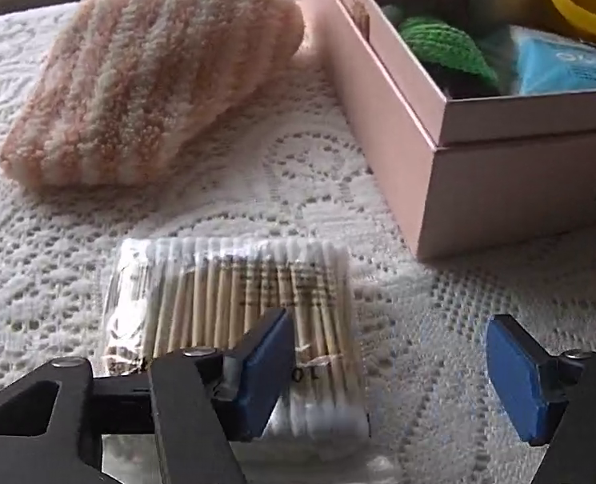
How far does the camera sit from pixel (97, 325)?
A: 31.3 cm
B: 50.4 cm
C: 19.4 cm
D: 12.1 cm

C

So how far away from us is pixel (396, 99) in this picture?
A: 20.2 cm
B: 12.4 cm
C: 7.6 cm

A

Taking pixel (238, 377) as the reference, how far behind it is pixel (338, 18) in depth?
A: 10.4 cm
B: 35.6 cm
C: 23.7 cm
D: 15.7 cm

D

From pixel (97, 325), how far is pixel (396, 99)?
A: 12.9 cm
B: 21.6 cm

A

